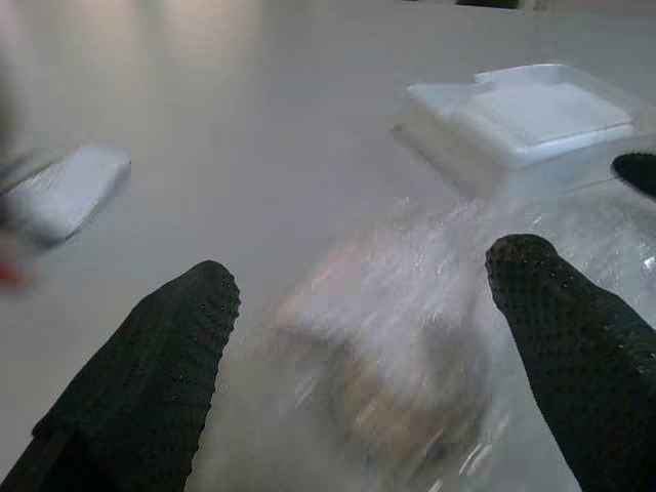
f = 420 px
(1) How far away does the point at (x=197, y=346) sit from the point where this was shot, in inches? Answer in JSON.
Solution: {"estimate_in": 3.0}
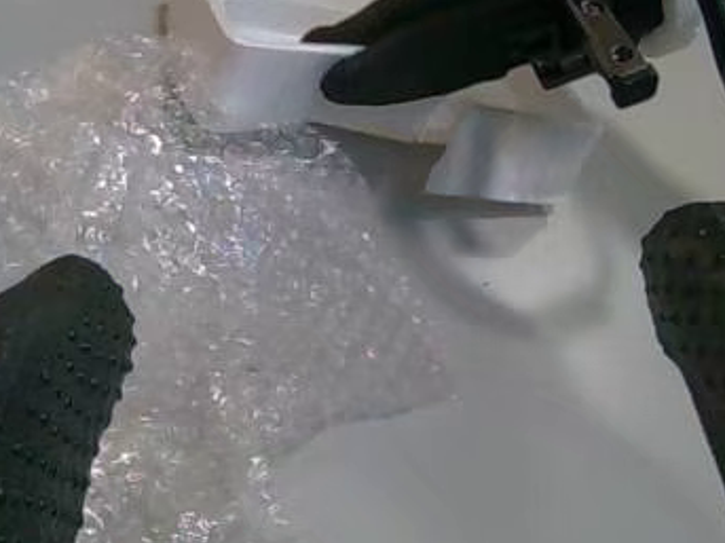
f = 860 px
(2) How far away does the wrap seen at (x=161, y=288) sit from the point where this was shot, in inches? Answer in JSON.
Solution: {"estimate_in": 8.6}
